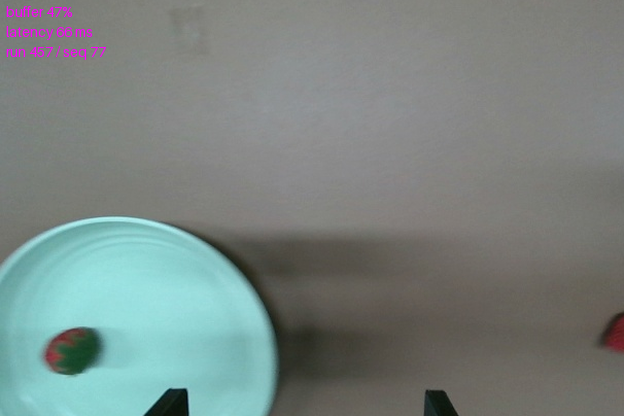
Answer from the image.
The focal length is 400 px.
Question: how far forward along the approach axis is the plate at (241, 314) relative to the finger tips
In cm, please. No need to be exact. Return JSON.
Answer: {"estimate_cm": 12}

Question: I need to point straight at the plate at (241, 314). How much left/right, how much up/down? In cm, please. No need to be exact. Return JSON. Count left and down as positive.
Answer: {"left_cm": 5, "down_cm": 0}

